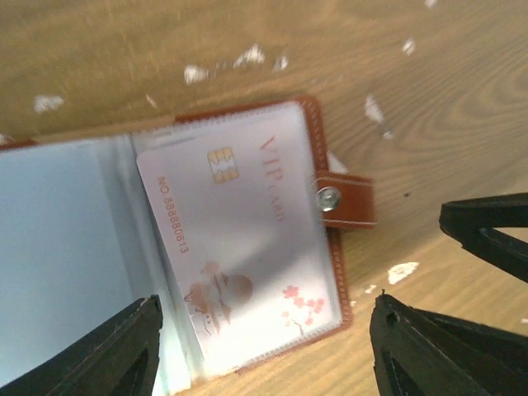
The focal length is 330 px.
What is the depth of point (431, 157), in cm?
16.1
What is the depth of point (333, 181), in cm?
13.1
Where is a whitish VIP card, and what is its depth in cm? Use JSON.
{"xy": [229, 190], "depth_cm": 11.5}
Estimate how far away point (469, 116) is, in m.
0.168
